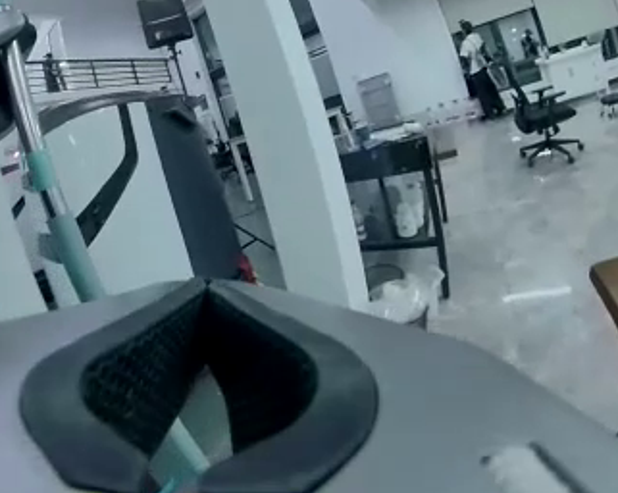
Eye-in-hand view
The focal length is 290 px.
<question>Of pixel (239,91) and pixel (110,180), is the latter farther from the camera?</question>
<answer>Nope</answer>
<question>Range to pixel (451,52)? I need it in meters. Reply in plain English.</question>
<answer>About 4.57 m.</answer>
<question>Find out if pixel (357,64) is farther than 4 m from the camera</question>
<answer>Yep</answer>
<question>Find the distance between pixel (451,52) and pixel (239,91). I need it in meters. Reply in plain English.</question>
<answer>About 5.50 m apart.</answer>
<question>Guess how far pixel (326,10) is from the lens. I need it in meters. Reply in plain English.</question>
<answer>I'd say 4.78 m.</answer>
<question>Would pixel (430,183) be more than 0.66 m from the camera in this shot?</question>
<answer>Yep</answer>
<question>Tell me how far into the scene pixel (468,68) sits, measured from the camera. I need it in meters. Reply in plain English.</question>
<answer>It's 4.58 m away.</answer>
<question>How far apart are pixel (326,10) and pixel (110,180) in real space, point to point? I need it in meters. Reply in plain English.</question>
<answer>About 6.19 m.</answer>
